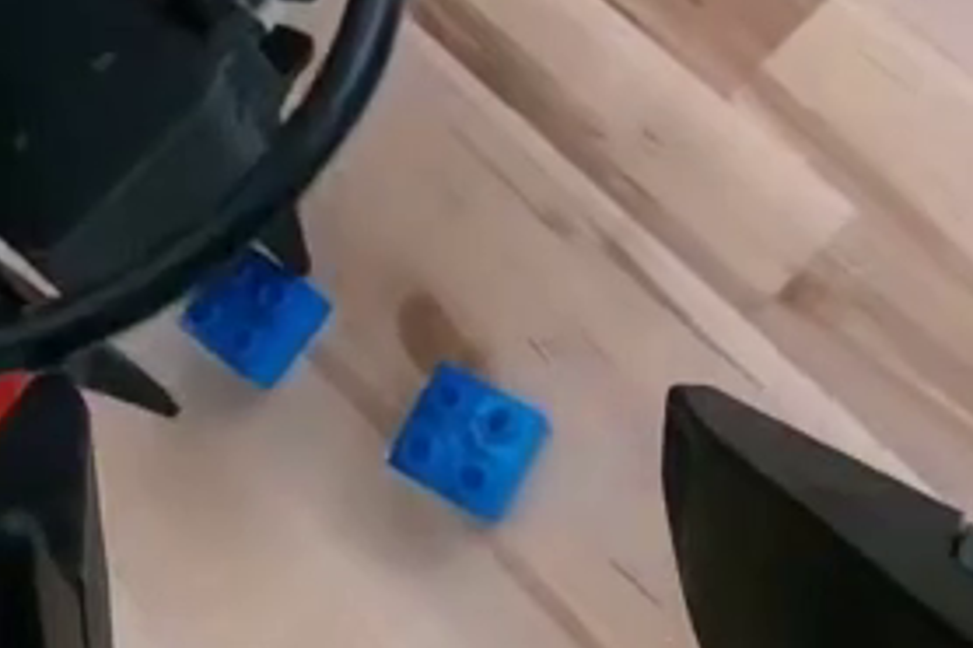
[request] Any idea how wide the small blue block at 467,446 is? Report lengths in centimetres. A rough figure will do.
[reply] 3
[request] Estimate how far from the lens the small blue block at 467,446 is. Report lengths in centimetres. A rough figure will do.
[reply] 30
